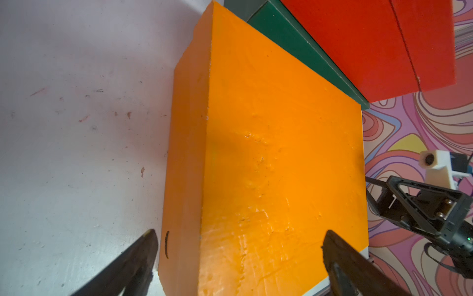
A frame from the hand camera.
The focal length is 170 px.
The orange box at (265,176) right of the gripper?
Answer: yep
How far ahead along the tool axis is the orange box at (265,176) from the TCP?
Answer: 7 cm
